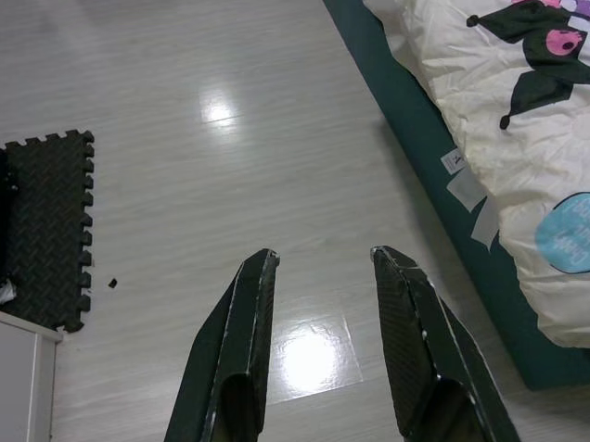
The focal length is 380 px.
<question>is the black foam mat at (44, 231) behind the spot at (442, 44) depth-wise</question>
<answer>yes</answer>
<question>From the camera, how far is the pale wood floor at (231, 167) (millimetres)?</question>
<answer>970 millimetres</answer>
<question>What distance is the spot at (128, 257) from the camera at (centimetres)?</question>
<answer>88.6 centimetres</answer>
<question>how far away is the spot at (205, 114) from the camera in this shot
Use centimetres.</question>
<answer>107.1 centimetres</answer>
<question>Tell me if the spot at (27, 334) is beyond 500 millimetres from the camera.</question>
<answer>yes</answer>
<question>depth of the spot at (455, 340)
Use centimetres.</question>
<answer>7.1 centimetres</answer>
